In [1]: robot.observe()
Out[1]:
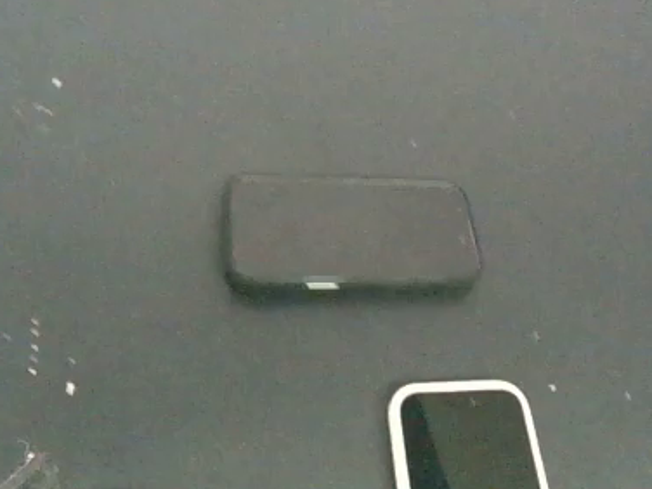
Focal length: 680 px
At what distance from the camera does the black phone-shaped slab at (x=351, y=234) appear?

approx. 15.6 inches

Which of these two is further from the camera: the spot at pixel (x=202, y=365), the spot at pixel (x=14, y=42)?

the spot at pixel (x=14, y=42)

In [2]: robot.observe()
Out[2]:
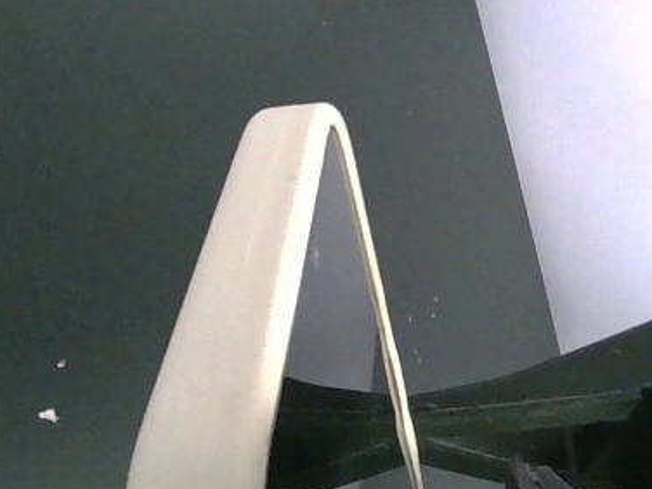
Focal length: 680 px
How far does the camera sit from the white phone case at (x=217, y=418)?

approx. 2.6 inches

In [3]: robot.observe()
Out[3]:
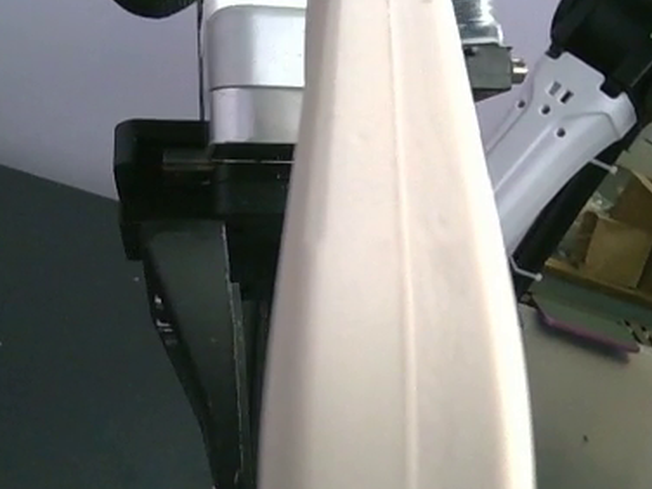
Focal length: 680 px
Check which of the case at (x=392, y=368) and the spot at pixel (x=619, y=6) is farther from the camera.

the spot at pixel (x=619, y=6)

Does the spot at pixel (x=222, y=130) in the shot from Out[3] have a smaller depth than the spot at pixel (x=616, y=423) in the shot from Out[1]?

yes

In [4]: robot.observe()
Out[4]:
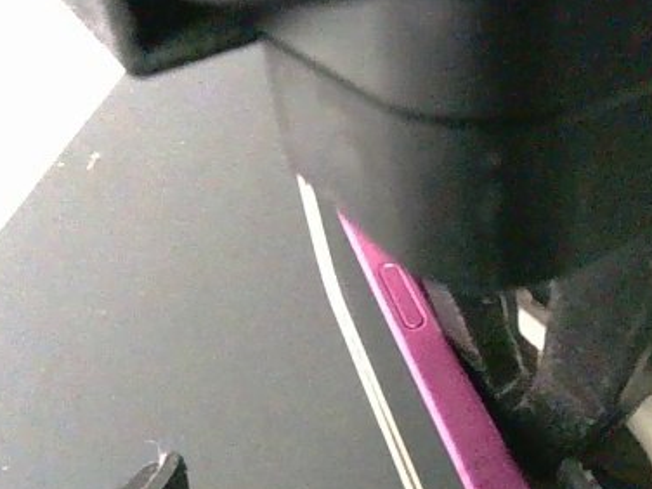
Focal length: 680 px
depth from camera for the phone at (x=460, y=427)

approx. 3.6 inches

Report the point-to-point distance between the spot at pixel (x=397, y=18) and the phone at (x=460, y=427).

approx. 2.9 inches

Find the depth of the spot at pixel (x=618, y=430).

approx. 3.5 inches

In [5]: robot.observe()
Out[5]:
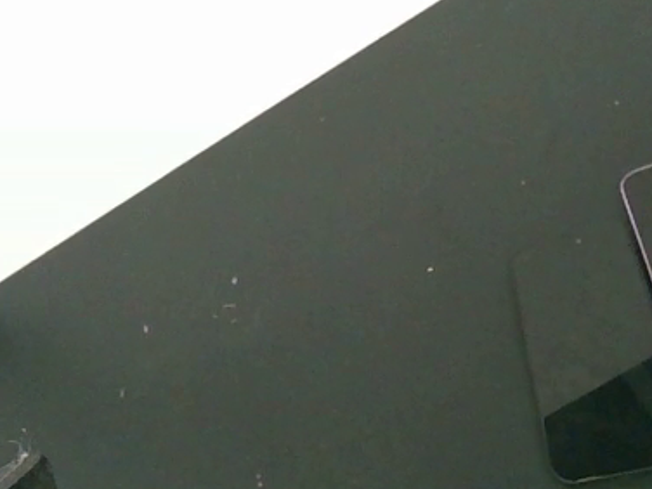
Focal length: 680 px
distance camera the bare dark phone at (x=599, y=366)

approx. 13.8 inches

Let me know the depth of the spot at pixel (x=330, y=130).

approx. 23.2 inches

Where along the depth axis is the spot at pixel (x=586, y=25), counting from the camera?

approx. 20.2 inches

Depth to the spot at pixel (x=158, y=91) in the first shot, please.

approx. 17.6 inches

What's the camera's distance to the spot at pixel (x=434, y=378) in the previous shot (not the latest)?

approx. 3.9 inches

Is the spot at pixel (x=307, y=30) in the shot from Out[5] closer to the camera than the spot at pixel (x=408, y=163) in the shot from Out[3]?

no

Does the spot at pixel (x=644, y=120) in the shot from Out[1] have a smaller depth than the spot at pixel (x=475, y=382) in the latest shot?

no

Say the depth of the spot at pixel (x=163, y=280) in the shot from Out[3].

approx. 6.5 inches

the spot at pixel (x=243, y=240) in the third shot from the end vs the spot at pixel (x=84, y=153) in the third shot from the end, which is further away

the spot at pixel (x=84, y=153) in the third shot from the end

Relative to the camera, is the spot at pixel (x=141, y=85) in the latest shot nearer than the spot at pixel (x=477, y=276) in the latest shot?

no

